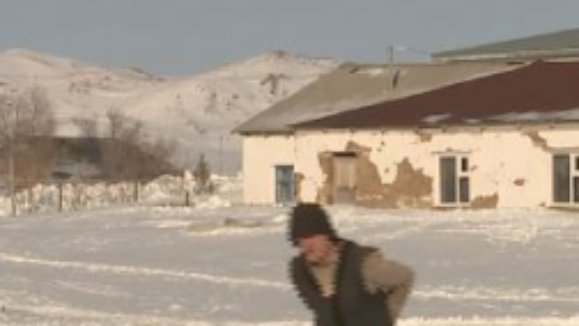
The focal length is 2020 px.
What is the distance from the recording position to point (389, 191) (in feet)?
170

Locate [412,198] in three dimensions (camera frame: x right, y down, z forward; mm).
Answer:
(3129, 905, 51263)

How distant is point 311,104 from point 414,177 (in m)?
14.0

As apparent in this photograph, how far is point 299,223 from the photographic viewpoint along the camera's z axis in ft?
38.1

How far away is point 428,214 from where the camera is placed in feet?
163

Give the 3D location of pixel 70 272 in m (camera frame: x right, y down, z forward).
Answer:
(-4.34, 2.16, 40.07)

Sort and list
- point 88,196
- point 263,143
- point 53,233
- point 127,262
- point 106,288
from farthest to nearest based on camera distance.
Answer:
1. point 88,196
2. point 263,143
3. point 53,233
4. point 127,262
5. point 106,288

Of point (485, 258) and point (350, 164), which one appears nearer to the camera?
point (485, 258)

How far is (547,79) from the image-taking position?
57508 mm

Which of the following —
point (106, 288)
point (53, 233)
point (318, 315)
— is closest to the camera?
point (318, 315)

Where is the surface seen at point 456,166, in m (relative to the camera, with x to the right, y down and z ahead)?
(4.20, 0.09, 50.75)

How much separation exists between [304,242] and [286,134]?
49147 mm

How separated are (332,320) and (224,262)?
97.6ft

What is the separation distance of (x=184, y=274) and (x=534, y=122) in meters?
13.2

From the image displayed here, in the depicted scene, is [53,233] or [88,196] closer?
[53,233]

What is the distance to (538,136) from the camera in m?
48.9

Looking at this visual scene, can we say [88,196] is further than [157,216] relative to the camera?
Yes

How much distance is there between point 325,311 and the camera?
38.2 feet

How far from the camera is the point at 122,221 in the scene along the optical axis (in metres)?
55.3

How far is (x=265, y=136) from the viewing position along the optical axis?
61.5 metres

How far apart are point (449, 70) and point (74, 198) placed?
56.7 ft

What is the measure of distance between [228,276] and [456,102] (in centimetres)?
1796

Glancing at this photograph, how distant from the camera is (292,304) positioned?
32.3 meters
